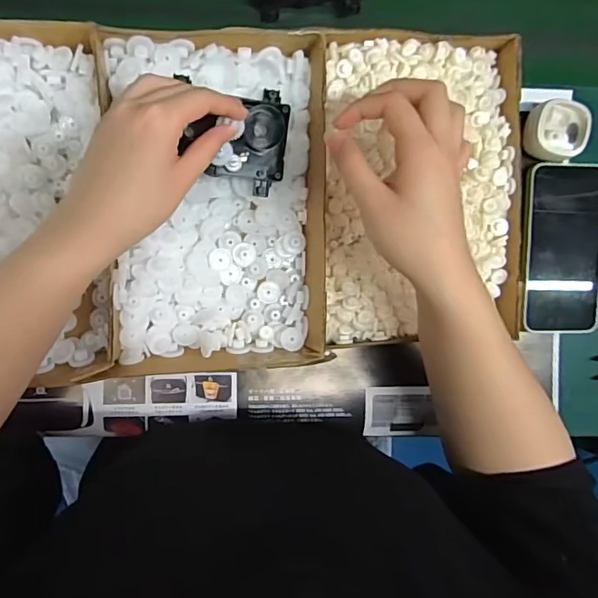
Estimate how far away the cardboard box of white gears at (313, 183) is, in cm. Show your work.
Endpoints: (200, 31), (200, 372)
Actual size ~ 29.4 cm
Apparent size = 372 - 31 = 341 px
Focal length ~ 480 px
Distance from the camera = focal length * actual size / apparent size = 480 * 29.4 / 341 = 41.4 cm
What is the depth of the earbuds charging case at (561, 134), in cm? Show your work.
Endpoints: (522, 132), (591, 132)
Actual size ~ 6.4 cm
Apparent size = 591 - 522 = 69 px
Distance from the camera = focal length * actual size / apparent size = 480 * 6.4 / 69 = 44.5 cm
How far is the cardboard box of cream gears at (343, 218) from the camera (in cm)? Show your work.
Endpoints: (409, 31), (409, 337)
Actual size ~ 27.5 cm
Apparent size = 337 - 31 = 306 px
Distance from the camera = focal length * actual size / apparent size = 480 * 27.5 / 306 = 43.1 cm
